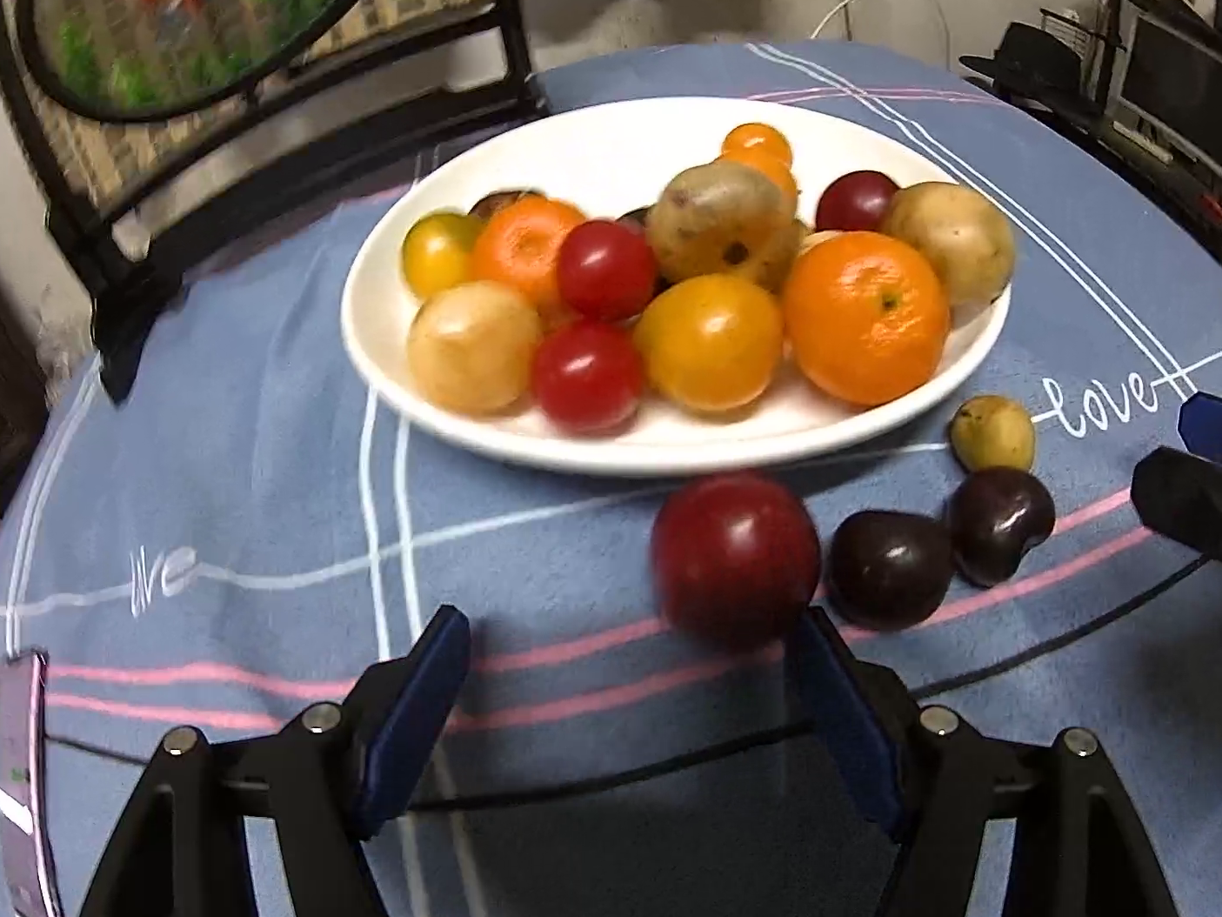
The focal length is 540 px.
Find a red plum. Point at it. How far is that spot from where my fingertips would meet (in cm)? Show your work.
Where the fingertips would meet: at (626, 610), depth ≈ 13.1 cm
Red plum: at (734, 559), depth ≈ 9.9 cm
Ahead = object depth − fingertip depth = 9.9 − 13.1 = -3.2 cm
Right of the fingertips ≈ 2.0 cm
Down from the fingertips ≈ -1.8 cm
Total distance = √(ahead² + right² + down²) = √((-3.2)² + 2.0² + (-1.8)²) = 4.2 cm
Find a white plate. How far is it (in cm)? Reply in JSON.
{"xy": [595, 155], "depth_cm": 24.7}
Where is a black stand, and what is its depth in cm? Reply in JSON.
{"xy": [509, 18], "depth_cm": 23.1}
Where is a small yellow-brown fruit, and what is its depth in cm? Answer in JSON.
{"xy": [992, 433], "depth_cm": 12.4}
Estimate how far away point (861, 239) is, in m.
0.114
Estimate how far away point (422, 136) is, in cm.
27.6
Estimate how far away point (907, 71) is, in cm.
32.5
